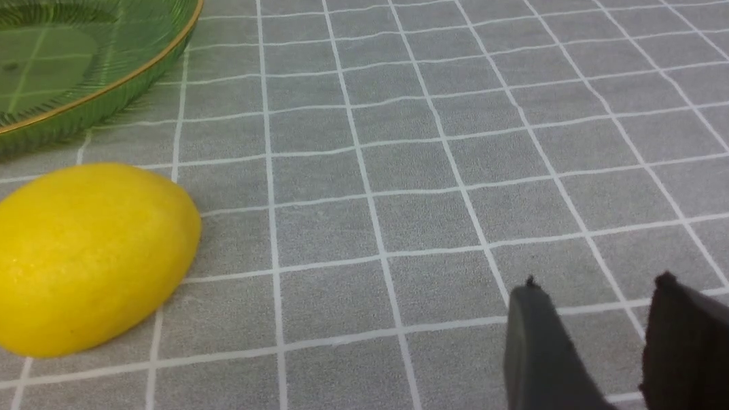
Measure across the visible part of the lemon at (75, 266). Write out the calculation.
Real size ≈ 6.6 cm
Opposite edges: (30, 183), (114, 336)
Size in pixels = √((114 - 30)² + (336 - 183)²) = 175 px
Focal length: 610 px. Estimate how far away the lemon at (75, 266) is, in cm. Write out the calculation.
Depth = focal length · real size / size in pixels = 610 · 6.6 / 175 = 23.0 cm
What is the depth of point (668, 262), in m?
0.28
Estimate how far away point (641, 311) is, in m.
0.26
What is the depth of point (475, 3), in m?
0.46
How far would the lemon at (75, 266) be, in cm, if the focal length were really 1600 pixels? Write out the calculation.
Depth = focal length · real size / size in pixels = 1600 · 6.6 / 175 = 60.3 cm
